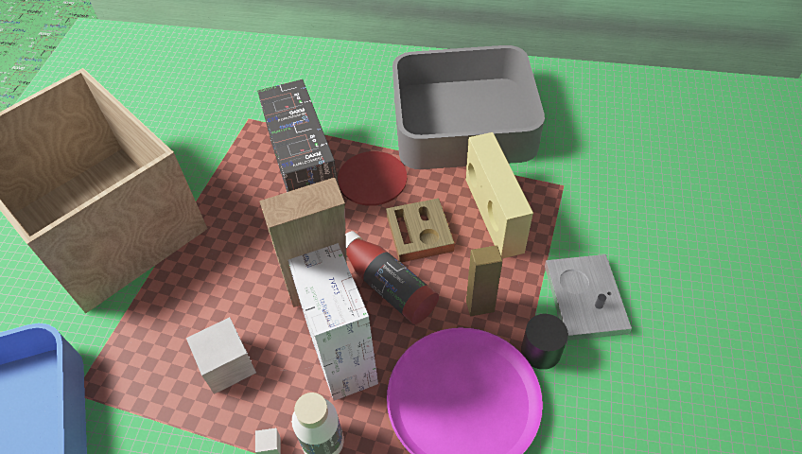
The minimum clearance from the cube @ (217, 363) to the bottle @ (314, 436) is 0.089 metres.
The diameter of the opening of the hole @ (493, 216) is 0.039 metres.
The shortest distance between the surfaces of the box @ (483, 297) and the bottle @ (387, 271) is 0.033 metres.
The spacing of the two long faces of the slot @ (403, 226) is 0.012 metres.
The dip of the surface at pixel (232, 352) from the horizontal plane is 0°.
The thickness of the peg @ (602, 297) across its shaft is 0.010 metres.
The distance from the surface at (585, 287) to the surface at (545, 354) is 0.121 metres.
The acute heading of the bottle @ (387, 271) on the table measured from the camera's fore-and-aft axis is 42°.
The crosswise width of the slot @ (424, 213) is 0.013 metres.
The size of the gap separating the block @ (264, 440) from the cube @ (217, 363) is 0.070 metres.
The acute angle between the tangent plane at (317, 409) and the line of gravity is 90°.
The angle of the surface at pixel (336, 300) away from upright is 90°.
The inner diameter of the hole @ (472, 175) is 0.034 metres.
